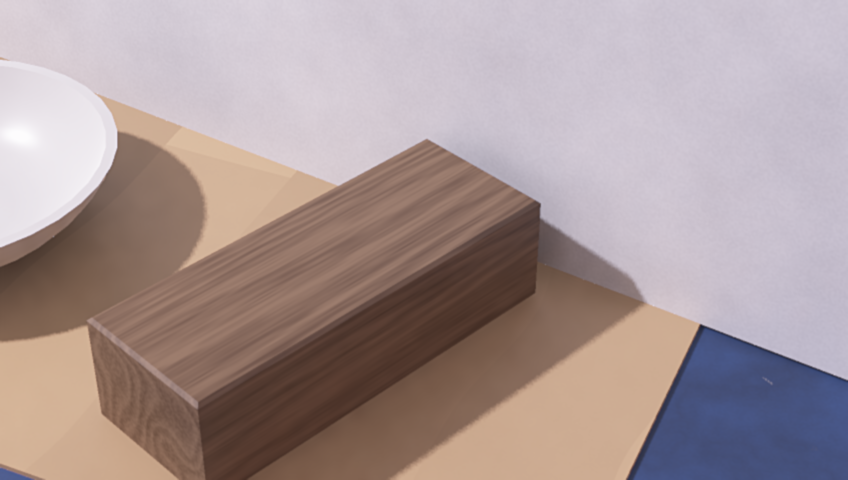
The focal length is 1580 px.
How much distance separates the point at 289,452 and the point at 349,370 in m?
0.023

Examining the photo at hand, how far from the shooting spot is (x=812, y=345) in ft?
1.233

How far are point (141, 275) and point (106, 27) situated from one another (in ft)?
0.295

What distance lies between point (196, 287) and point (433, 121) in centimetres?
8.5

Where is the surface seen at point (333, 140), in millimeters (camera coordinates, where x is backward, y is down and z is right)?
(-430, -27, -25)

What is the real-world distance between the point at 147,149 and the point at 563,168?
0.426 ft

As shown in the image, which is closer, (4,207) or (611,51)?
(611,51)

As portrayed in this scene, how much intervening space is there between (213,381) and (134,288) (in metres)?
0.080

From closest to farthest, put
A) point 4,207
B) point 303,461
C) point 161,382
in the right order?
point 161,382 → point 303,461 → point 4,207

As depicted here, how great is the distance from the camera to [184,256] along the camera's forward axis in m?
0.412

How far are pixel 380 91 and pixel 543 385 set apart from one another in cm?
9.1

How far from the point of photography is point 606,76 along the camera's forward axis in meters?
0.368

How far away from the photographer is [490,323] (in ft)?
1.283

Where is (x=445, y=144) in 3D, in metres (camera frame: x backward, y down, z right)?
(-0.408, -0.025, 0.006)

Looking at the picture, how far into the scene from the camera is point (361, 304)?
35.0cm

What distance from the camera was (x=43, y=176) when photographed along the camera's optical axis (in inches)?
17.01

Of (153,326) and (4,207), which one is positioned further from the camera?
(4,207)

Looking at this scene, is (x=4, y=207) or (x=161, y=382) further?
(x=4, y=207)

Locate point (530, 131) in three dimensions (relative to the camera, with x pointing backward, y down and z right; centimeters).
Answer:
(-39.0, -2.7, 2.6)

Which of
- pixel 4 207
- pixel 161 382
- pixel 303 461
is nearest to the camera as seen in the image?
pixel 161 382

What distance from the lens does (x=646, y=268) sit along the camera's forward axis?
1.286 feet

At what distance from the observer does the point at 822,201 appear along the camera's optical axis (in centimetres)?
35.3

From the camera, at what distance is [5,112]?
445 mm
